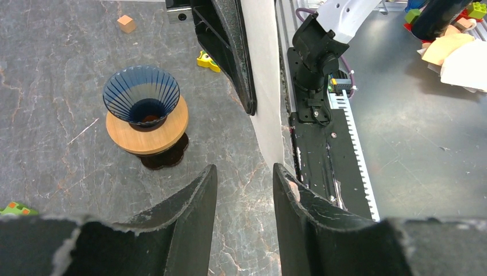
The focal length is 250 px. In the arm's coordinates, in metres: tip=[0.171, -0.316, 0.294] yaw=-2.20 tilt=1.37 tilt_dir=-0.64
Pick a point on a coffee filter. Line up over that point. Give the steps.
Coffee filter: at (261, 85)
Spot straight below the gripper: (240, 232)
Gap right in the image ≈ 0.009 m
Gap up in the image ≈ 0.035 m
Image right, in the arm's axes = (cos(yaw), sin(yaw)) = (cos(-2.20), sin(-2.20)) = (-0.589, -0.808)
Image up, in the arm's axes = (-sin(yaw), cos(yaw)) = (0.808, -0.589)
Move = gap right * image right + gap up * image up = 0.009 * (-0.589, -0.808) + 0.035 * (0.808, -0.589) = (0.023, -0.028) m
New position = tip + move = (0.171, -0.316) + (0.023, -0.028) = (0.194, -0.344) m
Distance to move = sqrt(0.023^2 + (-0.028)^2) = 0.036 m
Already lined up (within 0.02 m)? 0.036 >= 0.02, so no
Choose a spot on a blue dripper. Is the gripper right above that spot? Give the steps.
Blue dripper: at (142, 94)
Spot straight below the gripper: (240, 232)
Gap right in the image ≈ -0.150 m
Gap up in the image ≈ 0.182 m
Image right, in the arm's axes = (cos(yaw), sin(yaw)) = (cos(-2.20), sin(-2.20)) = (-0.589, -0.808)
Image up, in the arm's axes = (-sin(yaw), cos(yaw)) = (0.808, -0.589)
Move = gap right * image right + gap up * image up = -0.150 * (-0.589, -0.808) + 0.182 * (0.808, -0.589) = (0.235, 0.014) m
New position = tip + move = (0.171, -0.316) + (0.235, 0.014) = (0.406, -0.302) m
Distance to move = sqrt(0.235^2 + 0.014^2) = 0.235 m
Lined up (within 0.02 m)? 0.235 >= 0.02, so no
